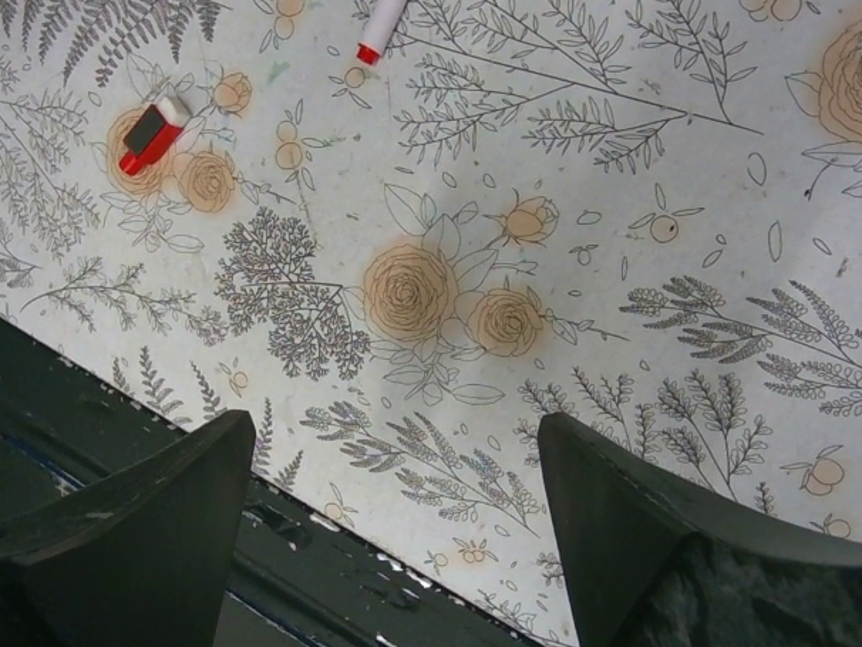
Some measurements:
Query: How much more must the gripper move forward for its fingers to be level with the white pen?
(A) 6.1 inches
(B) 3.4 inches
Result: (A)
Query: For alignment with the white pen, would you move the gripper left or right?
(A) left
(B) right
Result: (A)
